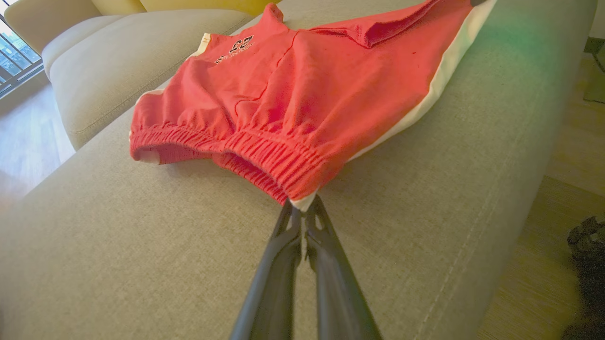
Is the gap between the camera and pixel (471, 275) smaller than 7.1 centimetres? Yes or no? No.
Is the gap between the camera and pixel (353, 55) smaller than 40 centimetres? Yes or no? Yes.
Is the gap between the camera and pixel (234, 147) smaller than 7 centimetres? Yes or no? No.
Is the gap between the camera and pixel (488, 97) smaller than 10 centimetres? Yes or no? No.
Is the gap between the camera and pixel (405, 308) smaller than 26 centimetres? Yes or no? Yes.
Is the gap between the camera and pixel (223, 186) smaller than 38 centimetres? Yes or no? Yes.
